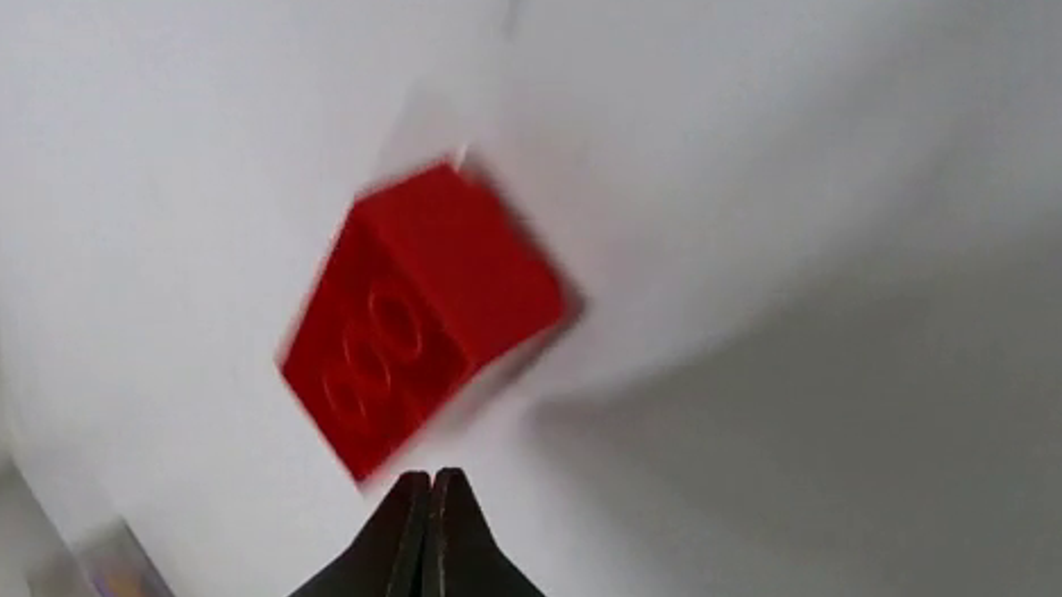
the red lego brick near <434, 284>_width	0.031 m
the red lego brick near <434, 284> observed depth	0.132 m
